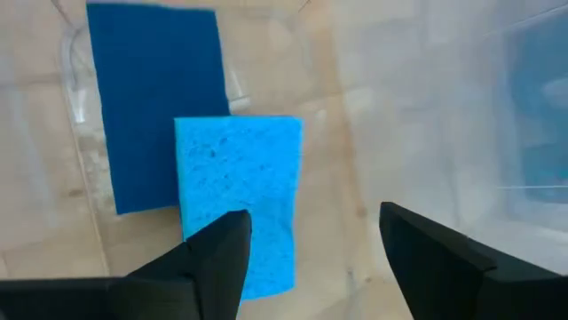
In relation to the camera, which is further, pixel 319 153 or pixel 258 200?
pixel 319 153

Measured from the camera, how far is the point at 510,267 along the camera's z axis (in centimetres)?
5.9

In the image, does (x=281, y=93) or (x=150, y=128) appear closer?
(x=150, y=128)

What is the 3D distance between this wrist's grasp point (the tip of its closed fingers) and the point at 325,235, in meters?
0.101

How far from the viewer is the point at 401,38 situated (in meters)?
0.240

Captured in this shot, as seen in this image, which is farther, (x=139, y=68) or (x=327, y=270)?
(x=327, y=270)

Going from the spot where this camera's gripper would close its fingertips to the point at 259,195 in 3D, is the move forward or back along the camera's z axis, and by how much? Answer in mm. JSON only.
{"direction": "forward", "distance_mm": 36}

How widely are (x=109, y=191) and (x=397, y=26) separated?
244 mm

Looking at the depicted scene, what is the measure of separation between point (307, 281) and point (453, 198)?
155 millimetres

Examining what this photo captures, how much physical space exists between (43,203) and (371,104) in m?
0.216

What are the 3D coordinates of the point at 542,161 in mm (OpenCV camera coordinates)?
(243, -1, 270)

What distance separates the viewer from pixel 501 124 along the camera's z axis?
28.7 cm

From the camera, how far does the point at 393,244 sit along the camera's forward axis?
94 mm

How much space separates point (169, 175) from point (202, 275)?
102 millimetres

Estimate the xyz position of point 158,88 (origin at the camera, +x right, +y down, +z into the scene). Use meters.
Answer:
(-0.068, -0.039, 0.152)

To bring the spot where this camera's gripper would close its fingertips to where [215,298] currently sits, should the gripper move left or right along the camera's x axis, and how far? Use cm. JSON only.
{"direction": "left", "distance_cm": 2.7}

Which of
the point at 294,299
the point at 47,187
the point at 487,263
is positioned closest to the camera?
the point at 487,263

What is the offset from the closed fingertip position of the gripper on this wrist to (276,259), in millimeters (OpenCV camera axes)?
(-15, 31, 40)

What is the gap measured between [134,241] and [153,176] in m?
0.039

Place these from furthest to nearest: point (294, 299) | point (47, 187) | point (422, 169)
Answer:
point (422, 169)
point (294, 299)
point (47, 187)

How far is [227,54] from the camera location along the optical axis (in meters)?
0.182

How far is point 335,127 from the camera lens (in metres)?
0.211

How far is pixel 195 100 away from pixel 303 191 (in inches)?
3.62

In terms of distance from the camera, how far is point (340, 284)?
0.207 m

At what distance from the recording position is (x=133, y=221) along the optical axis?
0.157 meters

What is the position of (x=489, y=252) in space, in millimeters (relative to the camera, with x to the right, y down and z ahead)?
(47, 21, 66)

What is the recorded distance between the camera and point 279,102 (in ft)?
0.637
